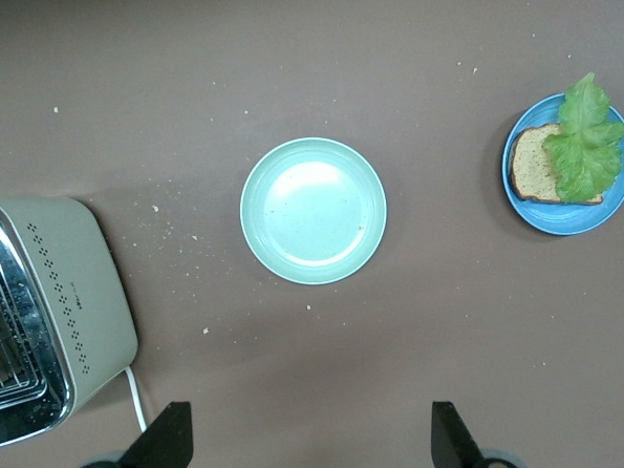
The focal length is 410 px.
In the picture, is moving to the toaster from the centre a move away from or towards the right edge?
Away from.
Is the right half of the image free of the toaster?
Yes.
